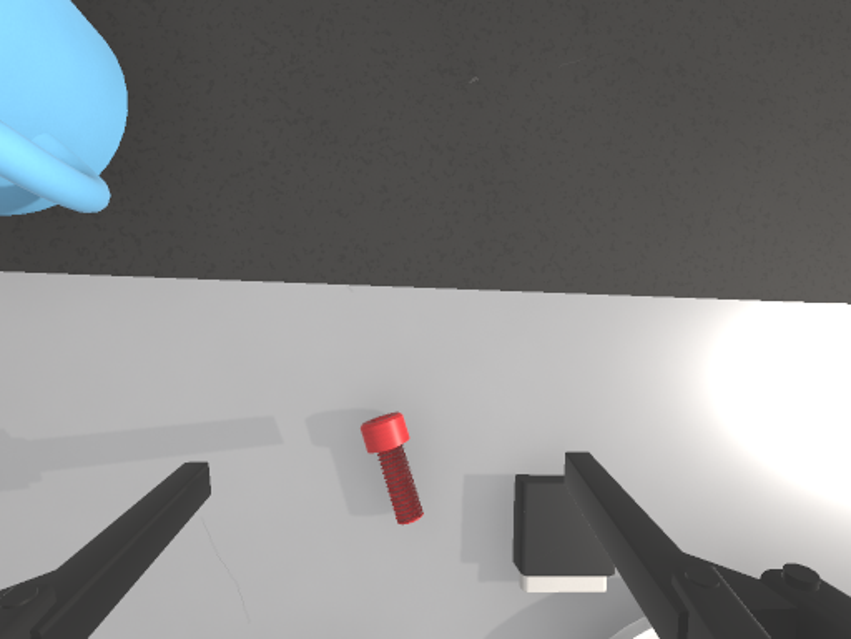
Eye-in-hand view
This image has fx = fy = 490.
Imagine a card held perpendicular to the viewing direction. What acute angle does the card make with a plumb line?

roughly 83 deg

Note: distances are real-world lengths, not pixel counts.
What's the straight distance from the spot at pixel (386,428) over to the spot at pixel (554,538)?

roughly 2.7in

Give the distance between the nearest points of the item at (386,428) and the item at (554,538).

roughly 1.3in

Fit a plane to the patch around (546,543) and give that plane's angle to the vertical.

roughly 90 deg

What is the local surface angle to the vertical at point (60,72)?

roughly 0 deg

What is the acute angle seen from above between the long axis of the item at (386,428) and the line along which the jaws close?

roughly 74 deg

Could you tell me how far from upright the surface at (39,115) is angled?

roughly 0 deg

